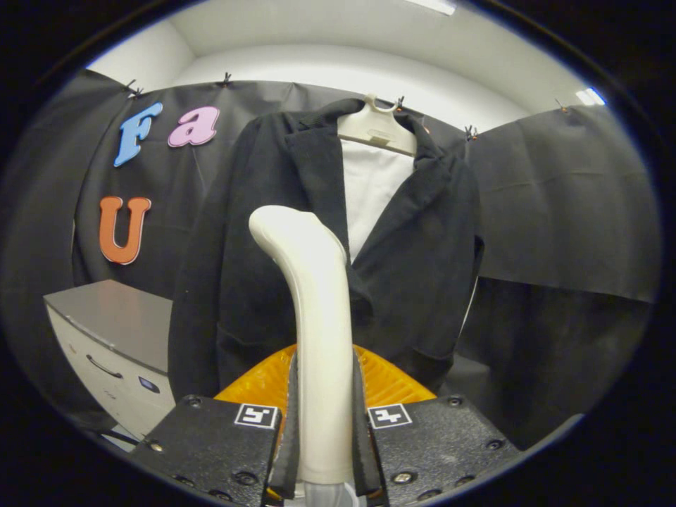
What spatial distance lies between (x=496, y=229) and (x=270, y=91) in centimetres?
107.7

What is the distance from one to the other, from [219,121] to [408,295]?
0.90 m

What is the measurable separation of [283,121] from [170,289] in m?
0.73

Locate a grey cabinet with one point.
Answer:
[112,345]

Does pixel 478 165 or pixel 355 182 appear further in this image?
pixel 478 165

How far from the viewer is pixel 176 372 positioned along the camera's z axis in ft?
0.71

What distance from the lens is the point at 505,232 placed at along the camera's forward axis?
654 millimetres

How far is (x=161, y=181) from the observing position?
1.967 ft

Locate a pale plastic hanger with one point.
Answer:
(376, 130)

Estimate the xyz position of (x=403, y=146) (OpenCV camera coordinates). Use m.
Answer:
(0.101, -0.187, 0.300)

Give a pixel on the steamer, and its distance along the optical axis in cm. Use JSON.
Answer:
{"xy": [318, 331], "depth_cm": 10.6}

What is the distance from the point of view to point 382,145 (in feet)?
0.96

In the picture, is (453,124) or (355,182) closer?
(355,182)

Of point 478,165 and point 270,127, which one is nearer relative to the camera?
point 270,127

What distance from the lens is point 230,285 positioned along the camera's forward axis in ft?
0.82

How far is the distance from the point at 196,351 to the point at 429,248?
14.21 inches

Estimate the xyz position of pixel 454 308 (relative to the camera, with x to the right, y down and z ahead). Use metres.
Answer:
(0.172, 0.091, 0.293)

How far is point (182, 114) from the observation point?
1.904 ft

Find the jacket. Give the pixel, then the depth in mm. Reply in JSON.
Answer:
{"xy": [248, 272], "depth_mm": 248}

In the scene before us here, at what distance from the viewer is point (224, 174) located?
291 millimetres

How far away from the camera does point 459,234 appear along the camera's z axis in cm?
30.3
